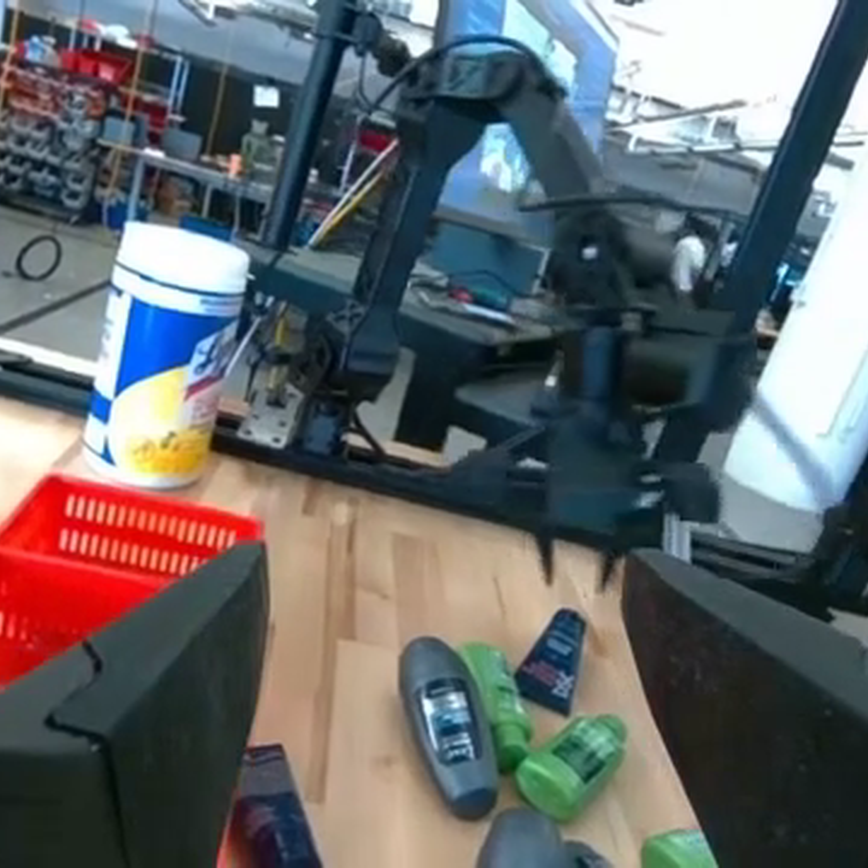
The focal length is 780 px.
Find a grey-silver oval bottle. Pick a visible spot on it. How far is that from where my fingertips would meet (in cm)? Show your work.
Where the fingertips would meet: pixel (450, 577), depth ≈ 11.0 cm
Grey-silver oval bottle: pixel (449, 726), depth ≈ 43.1 cm
Ahead = object depth - fingertip depth = 43.1 - 11.0 = 32.1 cm
Right of the fingertips ≈ 2.9 cm
Down from the fingertips ≈ 13.9 cm
Straight-line distance = √(ahead² + right² + down²) = √(32.1² + 2.9² + 13.9²) = 35.1 cm
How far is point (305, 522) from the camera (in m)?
0.666
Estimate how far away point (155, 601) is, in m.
0.085
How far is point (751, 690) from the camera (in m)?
0.077
